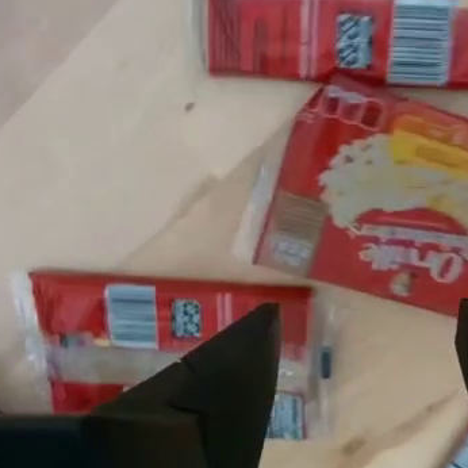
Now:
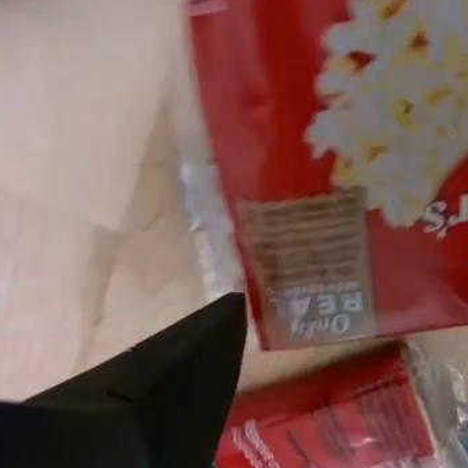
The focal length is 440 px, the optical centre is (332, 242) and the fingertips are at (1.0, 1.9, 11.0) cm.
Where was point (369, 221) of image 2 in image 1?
[325, 220]
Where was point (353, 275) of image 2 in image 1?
[309, 240]
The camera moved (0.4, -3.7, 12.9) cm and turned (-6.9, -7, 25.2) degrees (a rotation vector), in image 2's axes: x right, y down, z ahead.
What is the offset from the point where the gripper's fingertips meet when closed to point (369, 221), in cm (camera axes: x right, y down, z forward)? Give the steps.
Same point in image 1: (325, 220)
Lens distortion: small
Without the rotation = (325, 220) rotated by (6.9, 7, -25.2) degrees = (357, 161)
Parallax in y = 161 - 221 = -60 px
Pixels from centre = 161 - 242 = -81 px
Depth = (focal length × move down - pixels from centre × move ahead) / parallax = (440 × (-3.7) - (-81) × 12.9) / (-60) = (-1628 - (-1044.9)) / (-60) = -583.1 / (-60) = 9.7 cm
Right of the camera = (x - centre x) × depth / focal length = (369 - 332) × 9.7 / 440 = 0.8 cm
Down from the camera = (y - centre y) × depth / focal length = (221 - 242) × 9.7 / 440 = -0.5 cm
From the fingertips = (right, down, depth) - fingertips = (0.8, -0.5, 9.7) - (1.0, 1.9, 11.0) = (-0.2, -2.4, -1.3) cm
Is that point where the fingertips would close? no
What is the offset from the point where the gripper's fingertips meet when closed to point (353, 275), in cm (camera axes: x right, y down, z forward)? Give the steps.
Same point in image 1: (309, 240)
Lens distortion: small
Without the rotation = (309, 240) rotated by (6.9, 7, -25.2) degrees = (351, 187)
Parallax in y = 187 - 275 = -88 px
Pixels from centre = 187 - 242 = -55 px
Depth = (focal length × move down - pixels from centre × move ahead) / parallax = (440 × (-3.7) - (-55) × 12.9) / (-88) = (-1628 - (-709.5)) / (-88) = -918.5 / (-88) = 10.4 cm
Right of the camera = (x - centre x) × depth / focal length = (353 - 332) × 10.4 / 440 = 0.5 cm
Down from the camera = (y - centre y) × depth / focal length = (275 - 242) × 10.4 / 440 = 0.8 cm
From the fingertips = (right, down, depth) - fingertips = (0.5, 0.8, 10.4) - (1.0, 1.9, 11.0) = (-0.5, -1.1, -0.6) cm
Is that point where the fingertips would close? maybe
